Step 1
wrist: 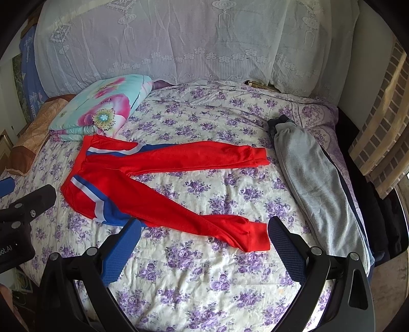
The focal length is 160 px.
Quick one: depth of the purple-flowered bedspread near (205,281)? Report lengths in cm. 27.8 centimetres.
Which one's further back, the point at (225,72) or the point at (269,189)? The point at (225,72) lies farther out.
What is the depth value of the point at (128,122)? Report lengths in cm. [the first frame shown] Looks like 59.4 centimetres.
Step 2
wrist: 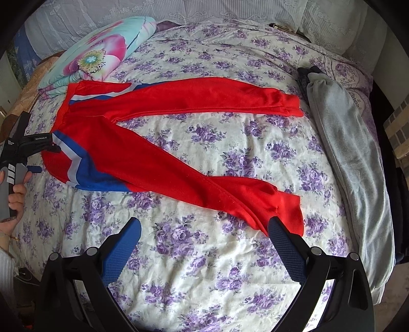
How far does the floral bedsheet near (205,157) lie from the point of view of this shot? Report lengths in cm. Close to 27.1 centimetres.
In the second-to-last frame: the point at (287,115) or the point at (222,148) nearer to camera The point at (222,148) is in front.
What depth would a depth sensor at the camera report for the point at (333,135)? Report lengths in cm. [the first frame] 55.4 centimetres.
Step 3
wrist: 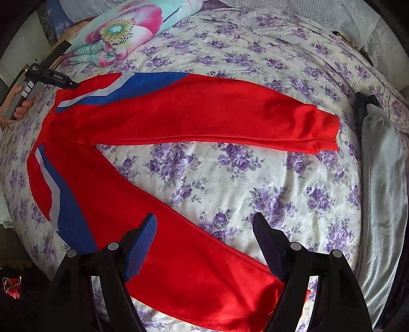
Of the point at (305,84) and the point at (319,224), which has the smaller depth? The closer one is the point at (319,224).
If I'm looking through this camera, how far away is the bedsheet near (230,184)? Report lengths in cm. Its depth is about 20.7 centimetres.
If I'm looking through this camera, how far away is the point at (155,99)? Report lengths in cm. It's 23.7 centimetres away.
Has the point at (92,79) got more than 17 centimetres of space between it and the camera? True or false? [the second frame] true
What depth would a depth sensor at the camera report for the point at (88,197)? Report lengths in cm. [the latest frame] That's 19.0 centimetres.
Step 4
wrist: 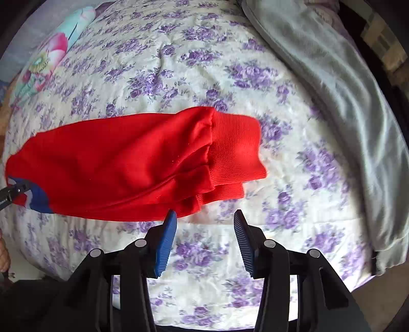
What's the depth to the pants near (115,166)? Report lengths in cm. I'd say 15.5 centimetres.
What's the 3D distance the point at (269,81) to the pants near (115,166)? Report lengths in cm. Somewhere around 23.7 centimetres.
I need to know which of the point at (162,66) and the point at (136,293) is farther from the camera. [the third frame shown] The farther one is the point at (162,66).
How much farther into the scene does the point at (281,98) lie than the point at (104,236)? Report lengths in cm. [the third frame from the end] It's 9.6 centimetres farther away.
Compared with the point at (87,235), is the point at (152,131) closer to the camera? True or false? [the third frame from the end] false
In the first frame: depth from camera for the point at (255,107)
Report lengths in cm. Looks like 62.5 centimetres.
